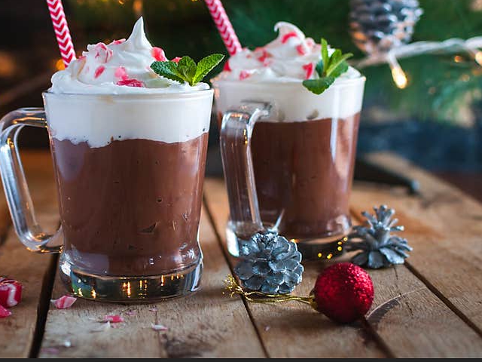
End to end, the hot chocolate @ [128, 173] spans about 5.2 in.
The red bauble @ [343, 292] has a width of 1.1 in.
The range from the camera to the red and white striped straw @ [213, 2] is 25.7 in.
distance from the red bauble @ [343, 292] to the hot chocolate @ [128, 173] is roughly 4.6 in
